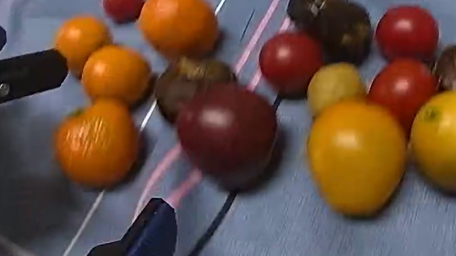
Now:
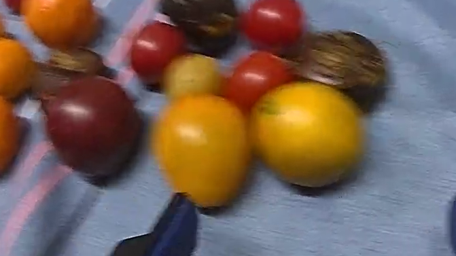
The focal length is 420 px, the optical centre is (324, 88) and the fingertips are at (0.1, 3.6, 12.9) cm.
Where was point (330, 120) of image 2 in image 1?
out of view
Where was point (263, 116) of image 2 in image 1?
[423, 123]
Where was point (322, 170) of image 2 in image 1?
out of view
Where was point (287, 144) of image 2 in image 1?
[448, 150]
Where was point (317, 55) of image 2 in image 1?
out of view
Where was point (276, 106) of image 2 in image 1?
[438, 113]
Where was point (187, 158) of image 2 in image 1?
[342, 165]
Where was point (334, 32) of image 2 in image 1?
out of view
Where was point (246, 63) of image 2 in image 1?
[389, 72]
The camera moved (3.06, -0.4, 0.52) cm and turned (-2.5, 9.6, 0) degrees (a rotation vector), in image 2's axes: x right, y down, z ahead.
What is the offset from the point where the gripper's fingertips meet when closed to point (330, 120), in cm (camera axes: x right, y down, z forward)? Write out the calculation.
Match in image 1: out of view, so can't triangulate
Depth: about 13.9 cm
Right of the camera = (x - centre x) * depth / focal length = (330 - 324) * 13.9 / 420 = 0.2 cm
Down from the camera = (y - centre y) * depth / focal length = (120 - 88) * 13.9 / 420 = 1.1 cm
From the fingertips = (right, down, depth) - fingertips = (0.2, 1.1, 13.9) - (0.1, 3.6, 12.9) = (0.1, -2.5, 1.0) cm
Is that point where the fingertips would close? no
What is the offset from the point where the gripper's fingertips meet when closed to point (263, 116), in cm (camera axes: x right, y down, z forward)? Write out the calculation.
Match in image 1: (423, 123)
Lens distortion: small
Corrected for the turn = (423, 123) rotated by (2.5, -9.6, 0) degrees = (351, 104)
Shift in x = 351 - 263 = 88 px
Pixels from centre = 351 - 324 = 27 px
Depth = (focal length * move right - pixels from centre * move ahead) / shift = (420 * 3.06 - 27 * 0.52) / 88 = (1285.2 - 14.04) / 88 = 1271.16 / 88 = 14.4 cm
Right of the camera = (x - centre x) * depth / focal length = (263 - 324) * 14.4 / 420 = -2.1 cm
Down from the camera = (y - centre y) * depth / focal length = (116 - 88) * 14.4 / 420 = 1.0 cm
From the fingertips = (right, down, depth) - fingertips = (-2.1, 1.0, 14.4) - (0.1, 3.6, 12.9) = (-2.2, -2.6, 1.5) cm
Is that point where the fingertips would close? no
